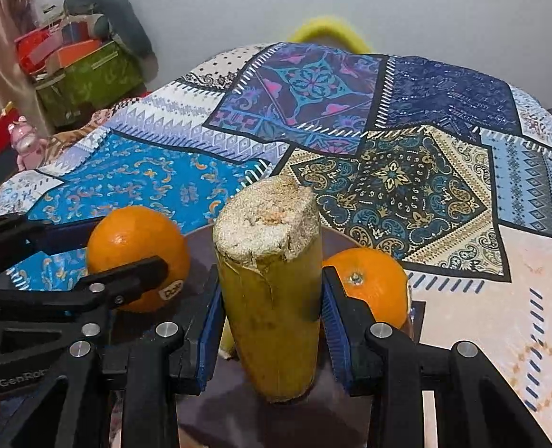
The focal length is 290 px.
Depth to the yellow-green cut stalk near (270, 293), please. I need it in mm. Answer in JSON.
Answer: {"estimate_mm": 88}
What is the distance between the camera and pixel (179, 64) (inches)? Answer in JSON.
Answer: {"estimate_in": 49.9}
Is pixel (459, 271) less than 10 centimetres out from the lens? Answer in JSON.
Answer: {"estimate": false}
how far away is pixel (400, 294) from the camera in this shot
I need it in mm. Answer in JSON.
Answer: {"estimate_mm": 145}
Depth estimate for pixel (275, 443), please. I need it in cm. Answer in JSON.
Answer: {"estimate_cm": 12.5}
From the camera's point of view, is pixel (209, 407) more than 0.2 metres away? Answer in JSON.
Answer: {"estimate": false}
